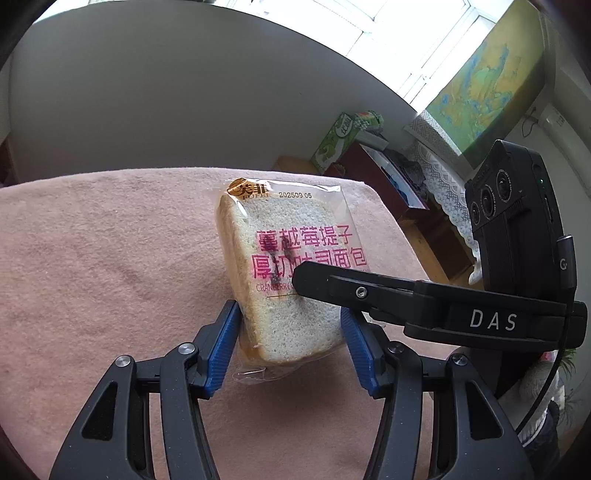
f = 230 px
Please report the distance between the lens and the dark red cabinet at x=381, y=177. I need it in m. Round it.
approximately 0.63 metres
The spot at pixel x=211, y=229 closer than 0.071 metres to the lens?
no
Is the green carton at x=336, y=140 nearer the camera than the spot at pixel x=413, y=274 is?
no
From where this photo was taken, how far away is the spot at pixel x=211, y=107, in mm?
approximately 520 millimetres
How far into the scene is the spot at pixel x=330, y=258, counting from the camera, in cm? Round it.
approximately 13 centimetres
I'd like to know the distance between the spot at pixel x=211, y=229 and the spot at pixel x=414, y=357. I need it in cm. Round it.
approximately 16 centimetres
